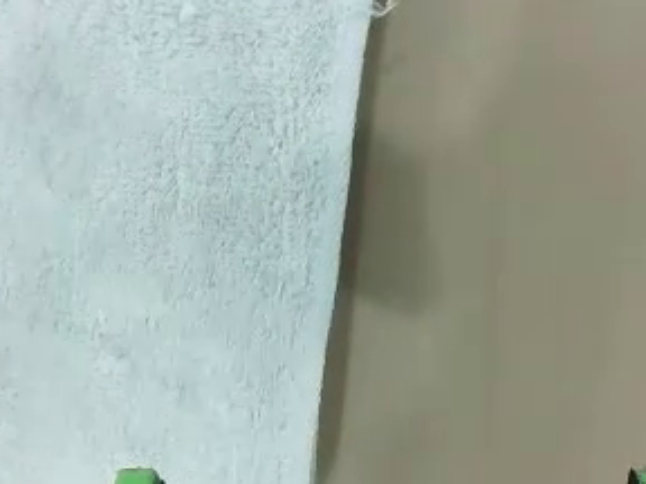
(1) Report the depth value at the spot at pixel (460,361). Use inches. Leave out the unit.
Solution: 8.1
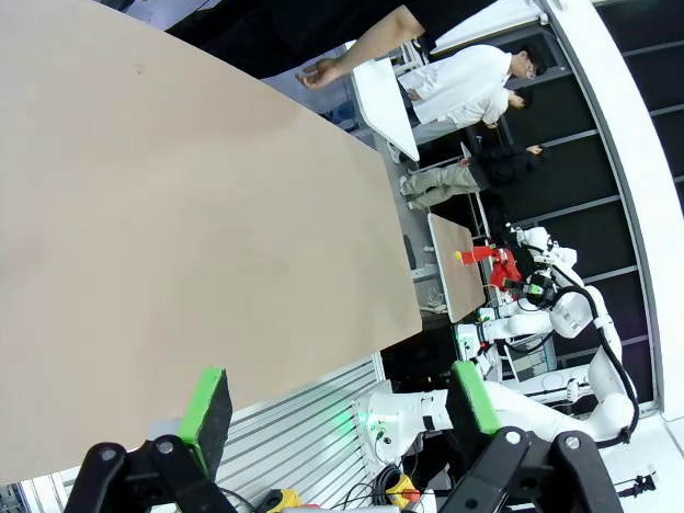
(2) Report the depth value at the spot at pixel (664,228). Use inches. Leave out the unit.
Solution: 138.3
